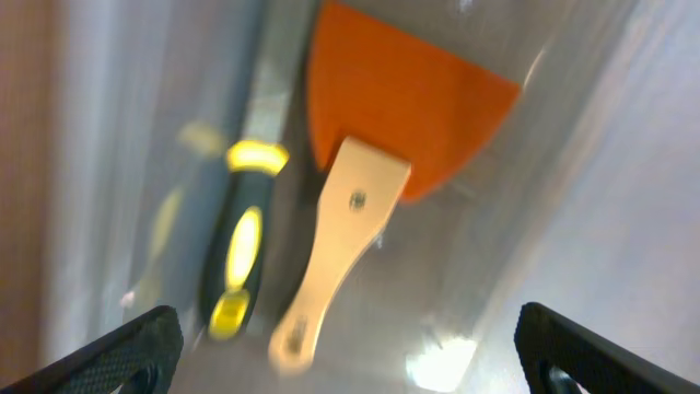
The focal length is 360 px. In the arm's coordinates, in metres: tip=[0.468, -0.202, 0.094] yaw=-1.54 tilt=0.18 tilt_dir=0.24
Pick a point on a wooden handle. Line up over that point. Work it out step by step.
Wooden handle: at (368, 176)
Where the gripper would land: (356, 225)
Offset right in the image ≈ 0.005 m
Offset up in the image ≈ 0.024 m
Image right, in the arm's axes = (cos(yaw), sin(yaw)) = (cos(-1.54), sin(-1.54)) = (0.031, -1.000)
Image up, in the arm's axes = (-sin(yaw), cos(yaw)) = (1.000, 0.031)
Move = offset right · image right + offset up · image up = 0.005 · (0.031, -1.000) + 0.024 · (1.000, 0.031) = (0.024, -0.004) m
New position = tip + move = (0.468, -0.202) + (0.024, -0.004) = (0.492, -0.206) m
Distance to move = √(0.024² + (-0.004)²) = 0.024 m
Lined up before moving (within 0.02 m)? 0.024 ≥ 0.02, so no
